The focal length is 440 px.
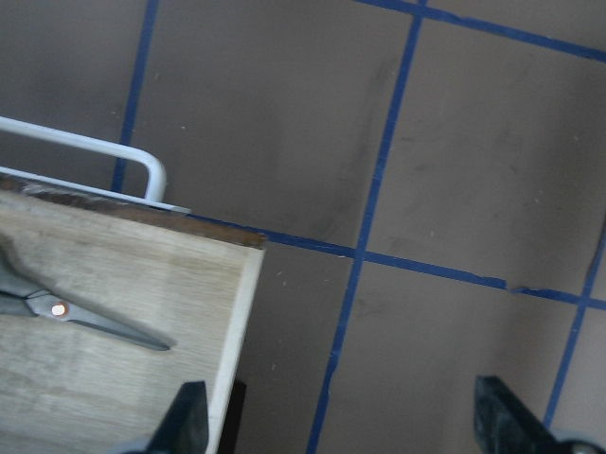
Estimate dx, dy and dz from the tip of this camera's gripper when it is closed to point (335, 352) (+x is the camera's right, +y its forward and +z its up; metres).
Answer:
(0.020, 0.286, -0.068)

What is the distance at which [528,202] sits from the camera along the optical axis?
1.430ft

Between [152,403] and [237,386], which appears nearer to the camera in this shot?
[152,403]

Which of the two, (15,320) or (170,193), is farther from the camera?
(170,193)

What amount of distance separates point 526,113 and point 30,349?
47.0 centimetres

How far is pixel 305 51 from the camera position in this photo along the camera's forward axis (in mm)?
411

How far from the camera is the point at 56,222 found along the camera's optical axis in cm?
31.3

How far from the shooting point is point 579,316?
0.451m

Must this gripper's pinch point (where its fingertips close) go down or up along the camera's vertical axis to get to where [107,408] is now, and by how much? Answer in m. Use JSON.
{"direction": "down", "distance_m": 0.071}

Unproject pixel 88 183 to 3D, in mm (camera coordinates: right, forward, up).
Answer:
(-206, 419, 44)

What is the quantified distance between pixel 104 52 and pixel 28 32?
7.1 cm

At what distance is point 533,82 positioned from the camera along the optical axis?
0.422m

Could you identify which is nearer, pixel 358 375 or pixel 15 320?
pixel 15 320

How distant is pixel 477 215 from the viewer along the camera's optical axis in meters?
0.435

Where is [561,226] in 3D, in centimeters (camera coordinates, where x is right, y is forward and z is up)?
(25.8, 44.0, 0.2)

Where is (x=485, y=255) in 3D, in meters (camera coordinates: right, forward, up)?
(0.181, 0.440, -0.027)

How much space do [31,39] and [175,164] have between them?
17.2 centimetres

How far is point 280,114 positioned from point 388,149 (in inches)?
4.29

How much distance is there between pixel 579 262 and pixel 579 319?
0.060 m

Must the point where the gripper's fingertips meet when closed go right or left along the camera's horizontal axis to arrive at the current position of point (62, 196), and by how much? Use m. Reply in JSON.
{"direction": "left", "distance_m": 0.149}

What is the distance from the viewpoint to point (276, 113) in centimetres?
41.7

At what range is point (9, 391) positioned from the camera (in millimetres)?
310

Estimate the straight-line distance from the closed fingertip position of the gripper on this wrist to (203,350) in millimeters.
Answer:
183

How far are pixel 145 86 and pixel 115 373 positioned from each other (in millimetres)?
256

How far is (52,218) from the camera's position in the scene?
0.312m
